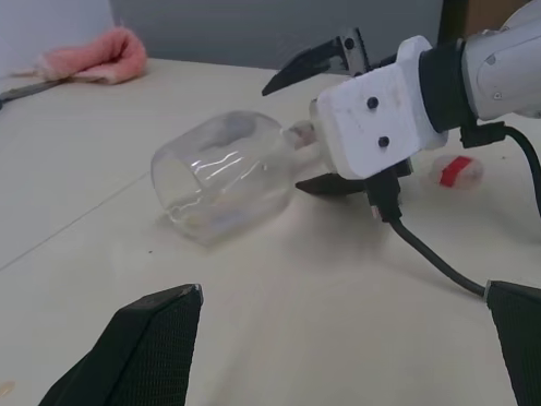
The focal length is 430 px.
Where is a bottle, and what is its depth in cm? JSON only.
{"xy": [221, 177], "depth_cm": 26.1}
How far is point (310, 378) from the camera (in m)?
0.190
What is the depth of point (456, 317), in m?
0.215
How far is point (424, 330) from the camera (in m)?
0.210
